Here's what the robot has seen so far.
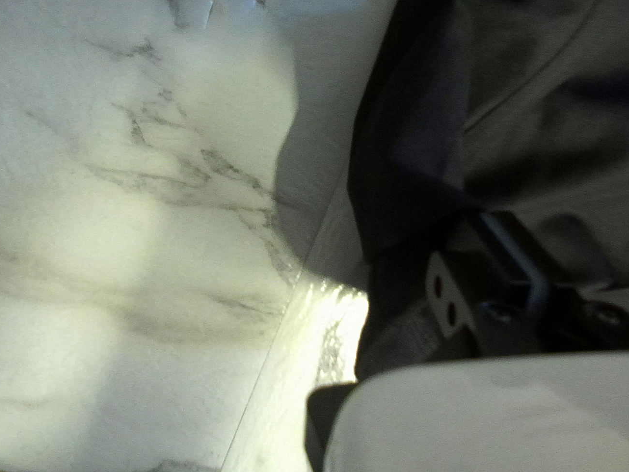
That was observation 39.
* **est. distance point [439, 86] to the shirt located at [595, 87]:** 3.1in
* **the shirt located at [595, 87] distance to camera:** 8.9in
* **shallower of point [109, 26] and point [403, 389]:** Point [403, 389]
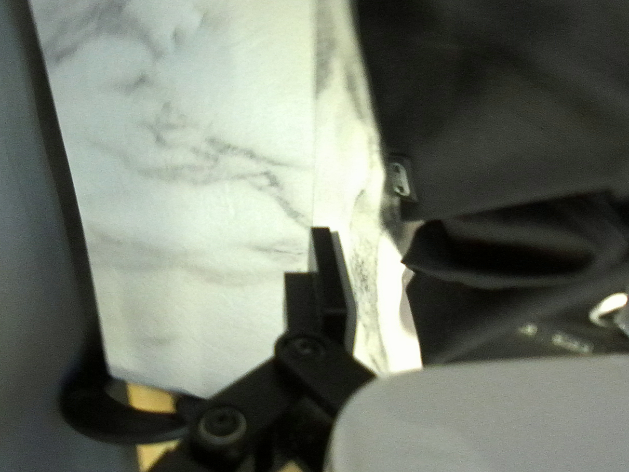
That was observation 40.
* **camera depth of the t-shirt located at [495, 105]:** 9.2in
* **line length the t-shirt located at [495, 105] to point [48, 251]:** 11.6in
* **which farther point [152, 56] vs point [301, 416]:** Point [152, 56]
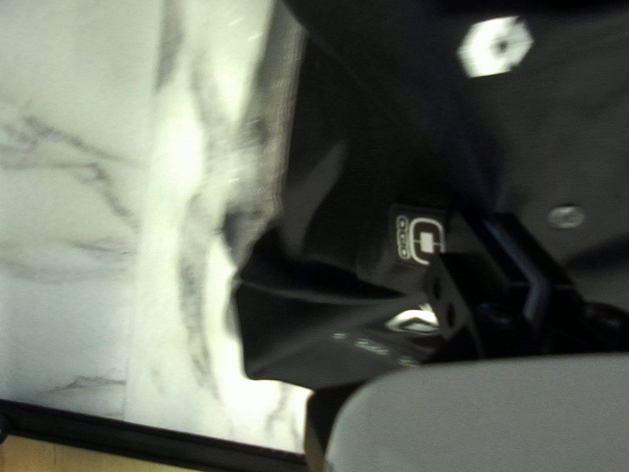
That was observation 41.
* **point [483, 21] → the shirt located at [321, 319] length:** 5.9in
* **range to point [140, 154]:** 9.8in
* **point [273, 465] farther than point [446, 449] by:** 11.5in
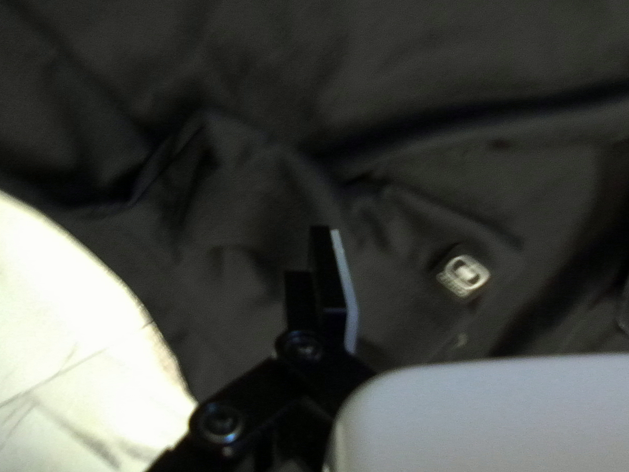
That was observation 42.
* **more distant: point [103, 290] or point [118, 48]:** Point [103, 290]
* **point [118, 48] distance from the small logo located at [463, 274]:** 6.8in
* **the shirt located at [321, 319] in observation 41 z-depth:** 10.5in
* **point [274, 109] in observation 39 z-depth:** 8.7in
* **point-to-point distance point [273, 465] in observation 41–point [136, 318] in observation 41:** 5.8in
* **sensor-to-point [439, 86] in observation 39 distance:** 7.6in
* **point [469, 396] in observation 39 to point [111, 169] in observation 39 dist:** 7.5in
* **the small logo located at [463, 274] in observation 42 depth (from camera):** 9.6in
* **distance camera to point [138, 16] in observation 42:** 7.1in
